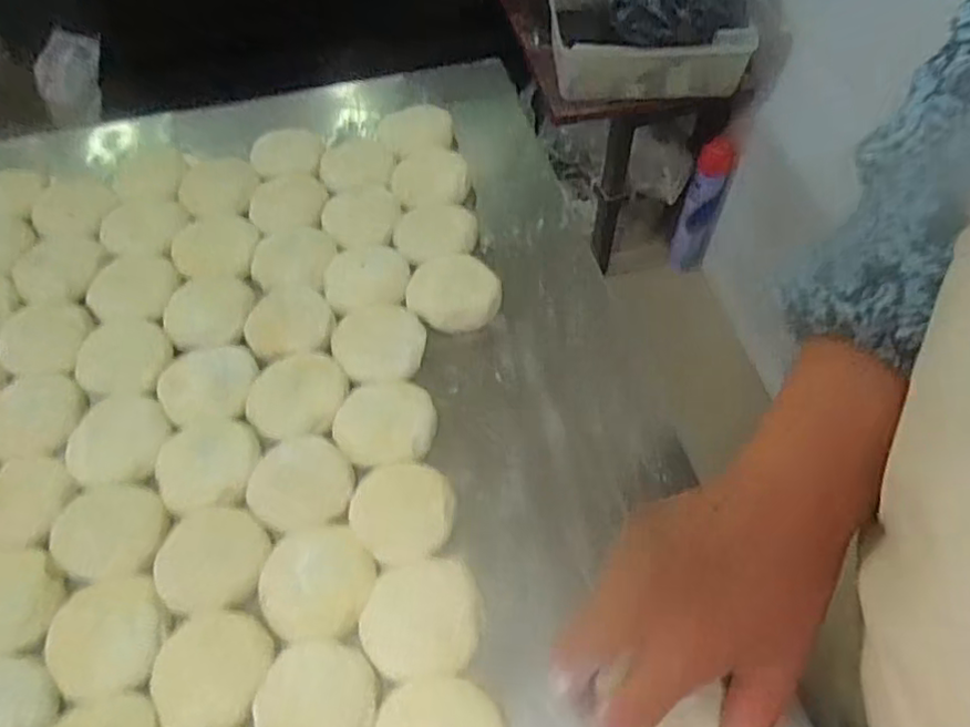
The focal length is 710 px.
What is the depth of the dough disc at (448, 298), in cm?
48.1
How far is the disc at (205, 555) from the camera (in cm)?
38.6
